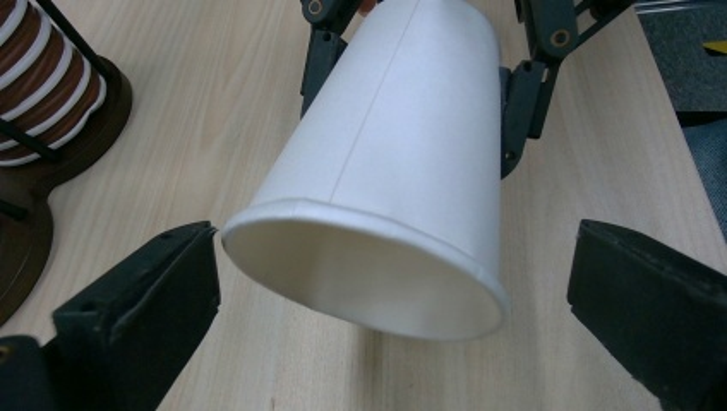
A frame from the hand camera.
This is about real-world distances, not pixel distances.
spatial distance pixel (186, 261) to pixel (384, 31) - 7.2 cm
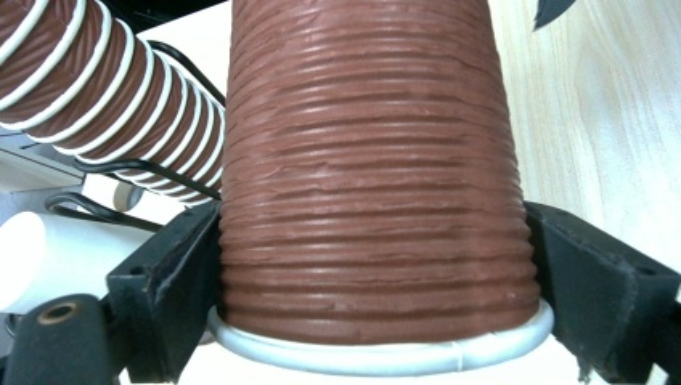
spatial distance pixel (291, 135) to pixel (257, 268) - 2.5 cm
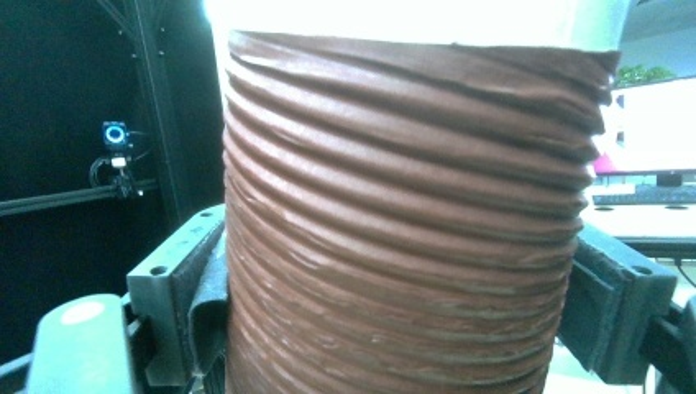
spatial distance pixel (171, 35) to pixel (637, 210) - 178.6 cm
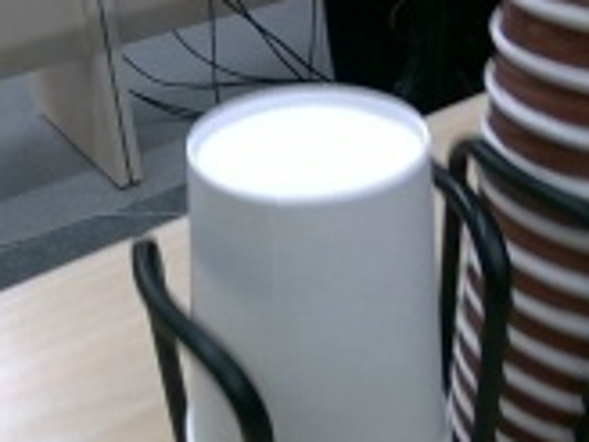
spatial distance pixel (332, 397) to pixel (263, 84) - 192.8 cm
